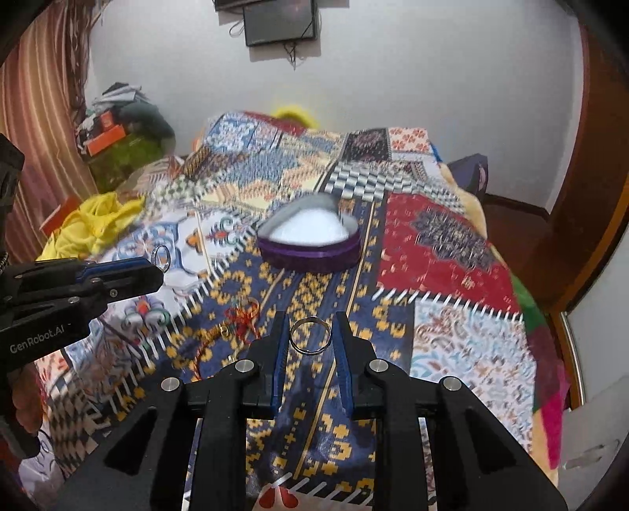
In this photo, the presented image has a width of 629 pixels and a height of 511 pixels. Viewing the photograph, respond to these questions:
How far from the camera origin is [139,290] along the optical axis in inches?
4.94

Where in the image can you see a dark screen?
[279, 19]

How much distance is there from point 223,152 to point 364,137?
42.8cm

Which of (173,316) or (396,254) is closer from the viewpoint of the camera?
(173,316)

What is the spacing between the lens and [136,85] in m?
1.050

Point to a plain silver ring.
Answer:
(310, 334)

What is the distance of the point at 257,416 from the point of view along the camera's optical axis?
6.6cm

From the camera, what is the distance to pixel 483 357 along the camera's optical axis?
0.445 feet

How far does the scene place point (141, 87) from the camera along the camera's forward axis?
3.746ft

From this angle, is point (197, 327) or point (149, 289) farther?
point (197, 327)

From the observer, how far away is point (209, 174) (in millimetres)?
522

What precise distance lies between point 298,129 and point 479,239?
0.702 meters

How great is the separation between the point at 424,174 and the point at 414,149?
0.438ft

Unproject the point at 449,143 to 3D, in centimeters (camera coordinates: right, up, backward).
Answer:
(89.7, 73.0, -119.8)

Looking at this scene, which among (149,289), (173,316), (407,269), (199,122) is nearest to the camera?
(149,289)

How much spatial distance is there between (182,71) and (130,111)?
1.434 feet

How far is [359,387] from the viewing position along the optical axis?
0.239ft

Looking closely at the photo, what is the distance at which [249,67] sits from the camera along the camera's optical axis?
3.556 ft

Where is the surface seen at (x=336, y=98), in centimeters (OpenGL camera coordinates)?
(17.7, 93.6, -116.9)
